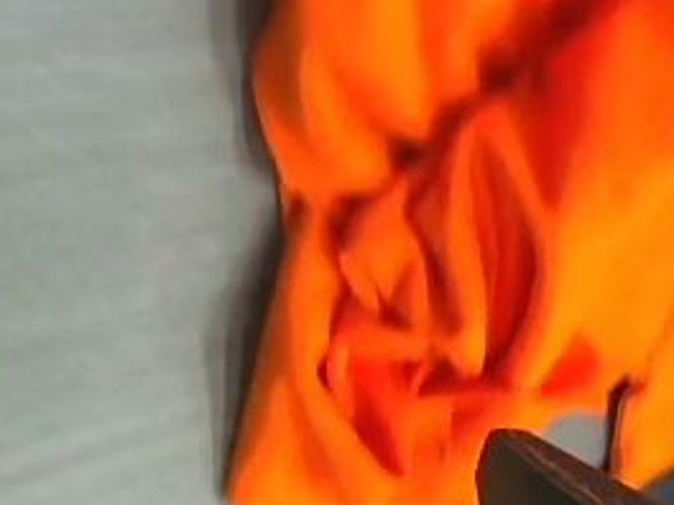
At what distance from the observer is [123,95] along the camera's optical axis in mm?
200

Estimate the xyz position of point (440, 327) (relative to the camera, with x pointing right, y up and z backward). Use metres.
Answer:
(0.023, -0.017, -0.232)

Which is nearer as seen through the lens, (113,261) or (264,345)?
(113,261)

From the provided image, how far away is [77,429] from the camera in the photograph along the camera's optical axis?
21.4cm

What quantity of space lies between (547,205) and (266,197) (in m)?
0.062

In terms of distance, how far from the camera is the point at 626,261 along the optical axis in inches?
11.80

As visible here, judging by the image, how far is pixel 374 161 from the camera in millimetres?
228

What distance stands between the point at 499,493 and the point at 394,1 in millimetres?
108

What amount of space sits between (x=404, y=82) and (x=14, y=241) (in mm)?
88

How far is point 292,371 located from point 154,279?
3.9 centimetres

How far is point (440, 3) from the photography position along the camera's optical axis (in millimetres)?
214

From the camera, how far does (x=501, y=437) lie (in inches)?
5.53

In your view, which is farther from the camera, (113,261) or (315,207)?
(315,207)

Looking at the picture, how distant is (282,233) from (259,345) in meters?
0.027

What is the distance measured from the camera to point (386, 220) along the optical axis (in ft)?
0.747

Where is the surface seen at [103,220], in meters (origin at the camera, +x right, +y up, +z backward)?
(-0.048, 0.007, -0.204)

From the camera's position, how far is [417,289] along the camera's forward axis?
23.0cm

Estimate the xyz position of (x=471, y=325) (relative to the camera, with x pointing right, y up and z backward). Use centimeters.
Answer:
(2.9, -1.7, -22.9)

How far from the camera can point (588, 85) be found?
22.5 centimetres

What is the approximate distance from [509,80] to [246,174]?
0.213 ft
